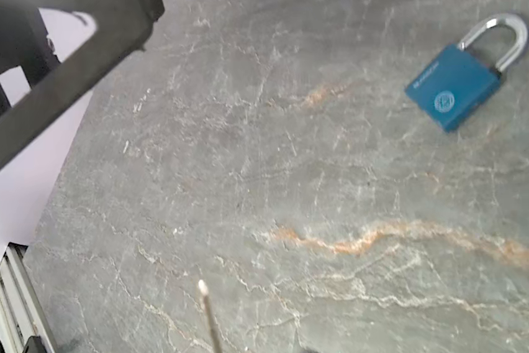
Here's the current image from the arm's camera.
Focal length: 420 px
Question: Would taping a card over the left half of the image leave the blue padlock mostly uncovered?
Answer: yes

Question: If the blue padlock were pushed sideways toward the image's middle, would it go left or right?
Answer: left

